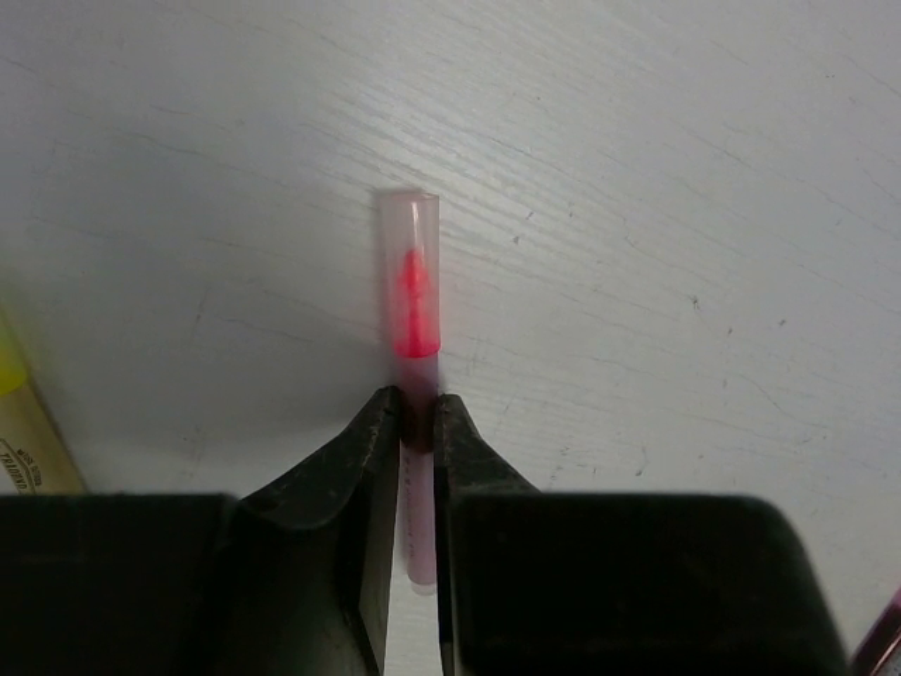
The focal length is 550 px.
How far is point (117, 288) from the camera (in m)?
0.12
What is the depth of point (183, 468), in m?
0.14
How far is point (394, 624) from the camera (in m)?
0.18
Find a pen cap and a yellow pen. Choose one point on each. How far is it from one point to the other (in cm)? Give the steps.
Pen cap: at (408, 211), depth ~ 13.2 cm
Yellow pen: at (38, 465), depth ~ 12.6 cm
Difference in the image plane ~ 10.4 cm
Depth difference = 13.2 - 12.6 = 0.6 cm
Distance = sqrt(difference in the image plane**2 + depth difference**2) = sqrt(10.4**2 + 0.6**2) = 10.4 cm
